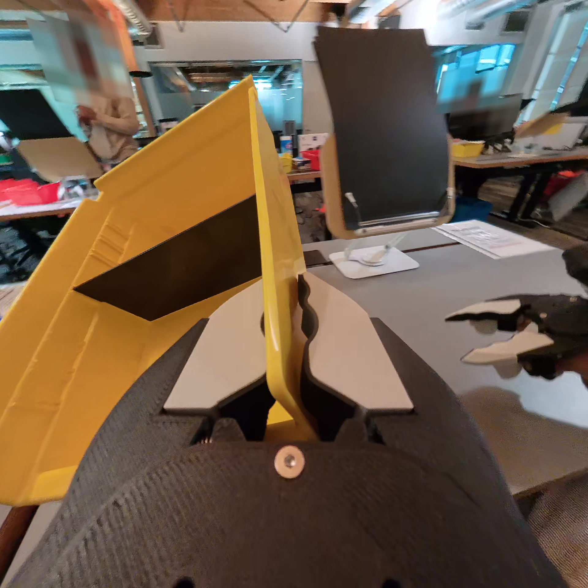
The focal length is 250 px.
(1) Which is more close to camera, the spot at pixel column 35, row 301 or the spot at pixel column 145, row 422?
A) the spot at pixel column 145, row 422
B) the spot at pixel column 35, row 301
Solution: A)
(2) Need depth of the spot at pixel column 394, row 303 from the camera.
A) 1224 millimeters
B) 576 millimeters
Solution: B)
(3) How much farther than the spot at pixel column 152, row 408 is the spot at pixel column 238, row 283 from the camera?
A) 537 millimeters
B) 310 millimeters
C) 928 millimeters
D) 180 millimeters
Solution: D)
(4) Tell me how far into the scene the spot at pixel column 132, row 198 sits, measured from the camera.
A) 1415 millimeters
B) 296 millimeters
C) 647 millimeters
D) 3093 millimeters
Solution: B)
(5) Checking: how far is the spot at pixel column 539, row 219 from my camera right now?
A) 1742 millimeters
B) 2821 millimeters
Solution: B)
